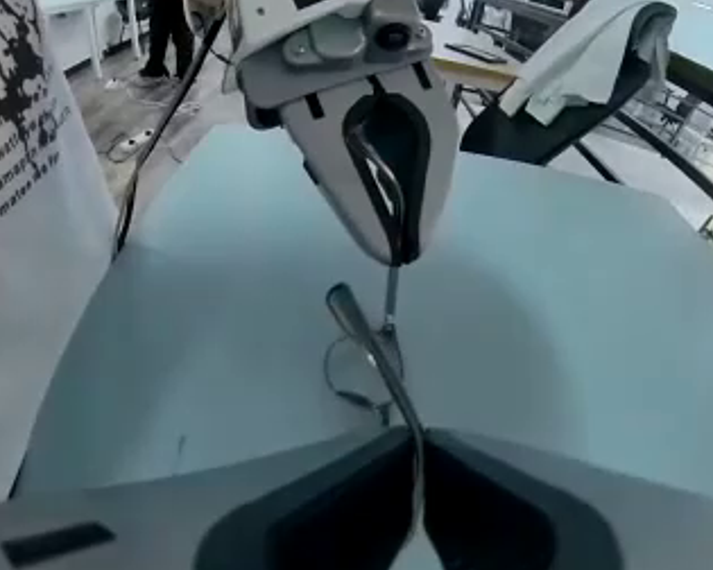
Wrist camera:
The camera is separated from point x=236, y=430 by 8.1 inches.
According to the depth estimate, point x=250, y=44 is 5.0 inches from the camera.
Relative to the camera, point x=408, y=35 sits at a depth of 5.4 inches.
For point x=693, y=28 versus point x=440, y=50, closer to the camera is point x=440, y=50.
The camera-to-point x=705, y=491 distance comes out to 6.5 inches.
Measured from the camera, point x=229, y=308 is 10.3 inches away.
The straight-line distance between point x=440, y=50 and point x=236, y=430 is 51.4 inches.
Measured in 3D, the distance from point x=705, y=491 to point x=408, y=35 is 15.3 inches.
